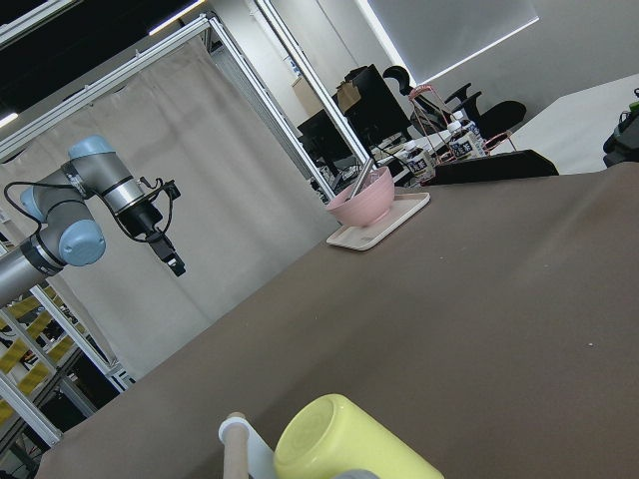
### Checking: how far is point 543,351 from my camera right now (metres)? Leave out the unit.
0.435

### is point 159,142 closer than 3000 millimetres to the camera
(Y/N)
Y

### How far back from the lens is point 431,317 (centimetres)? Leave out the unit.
61.6

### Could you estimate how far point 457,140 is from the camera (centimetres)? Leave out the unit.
108.5

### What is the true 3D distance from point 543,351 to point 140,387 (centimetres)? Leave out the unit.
108.9

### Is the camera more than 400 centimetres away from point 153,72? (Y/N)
N

